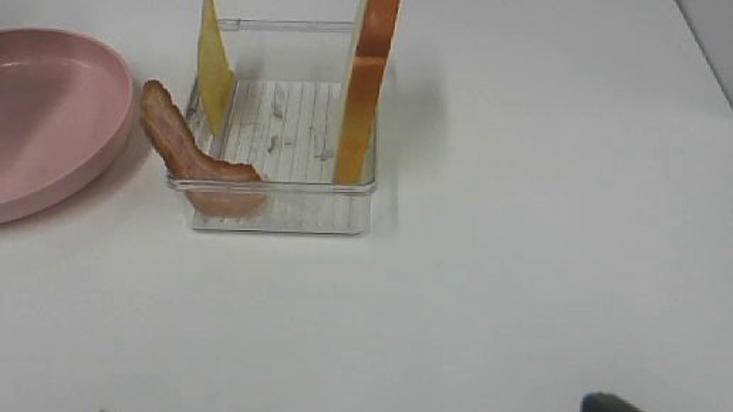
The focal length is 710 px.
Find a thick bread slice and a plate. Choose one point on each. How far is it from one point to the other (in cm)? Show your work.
Thick bread slice: at (377, 16), depth ≈ 42.4 cm
Plate: at (20, 115), depth ≈ 54.8 cm
Offset across the image ≈ 26.9 cm
Depth offset = 54.8 - 42.4 = 12.4 cm
Distance = √(offset across the image² + depth offset²) = √(26.9² + 12.4²) = 29.6 cm
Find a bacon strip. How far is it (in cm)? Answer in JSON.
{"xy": [165, 127], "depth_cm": 43.5}
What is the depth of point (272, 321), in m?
0.430
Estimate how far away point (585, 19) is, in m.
0.643
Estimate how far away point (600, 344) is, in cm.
41.8
